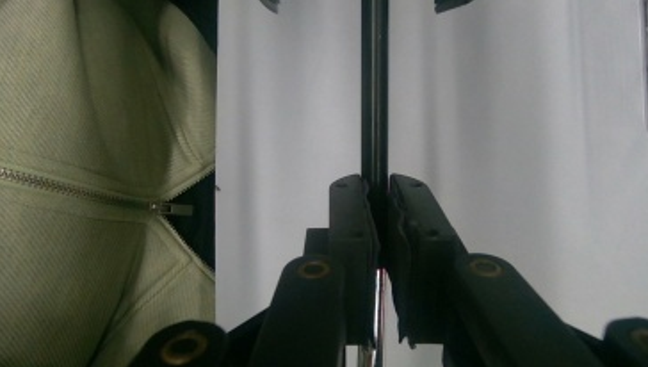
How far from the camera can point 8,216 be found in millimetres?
199

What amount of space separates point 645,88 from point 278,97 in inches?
8.77

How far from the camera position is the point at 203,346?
0.056 m

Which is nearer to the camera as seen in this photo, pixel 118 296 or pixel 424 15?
pixel 424 15

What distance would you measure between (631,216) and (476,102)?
0.115 meters

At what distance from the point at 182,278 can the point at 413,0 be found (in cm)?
24.6

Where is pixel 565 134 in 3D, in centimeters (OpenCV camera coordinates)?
(14.6, -3.0, 22.6)

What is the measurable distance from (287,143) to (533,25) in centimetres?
16.6

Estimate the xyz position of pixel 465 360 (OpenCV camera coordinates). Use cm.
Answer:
(2.4, 3.0, 6.4)

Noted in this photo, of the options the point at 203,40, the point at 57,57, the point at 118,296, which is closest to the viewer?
the point at 57,57

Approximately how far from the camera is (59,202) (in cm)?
21.5

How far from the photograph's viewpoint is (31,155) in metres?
0.204

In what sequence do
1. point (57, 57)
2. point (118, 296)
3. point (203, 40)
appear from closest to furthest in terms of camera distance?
1. point (57, 57)
2. point (118, 296)
3. point (203, 40)

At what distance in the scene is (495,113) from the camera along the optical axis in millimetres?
229

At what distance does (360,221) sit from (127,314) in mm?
267

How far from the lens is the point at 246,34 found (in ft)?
0.783

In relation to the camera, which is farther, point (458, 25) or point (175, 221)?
point (175, 221)

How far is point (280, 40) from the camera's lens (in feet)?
0.779

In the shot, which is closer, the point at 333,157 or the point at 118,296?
the point at 333,157

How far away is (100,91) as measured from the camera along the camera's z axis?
0.824 feet

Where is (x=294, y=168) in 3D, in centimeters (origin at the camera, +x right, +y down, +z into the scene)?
(-1.7, -0.9, 23.4)

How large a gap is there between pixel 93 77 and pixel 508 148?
0.261m

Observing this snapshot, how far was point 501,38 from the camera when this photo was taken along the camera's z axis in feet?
0.756
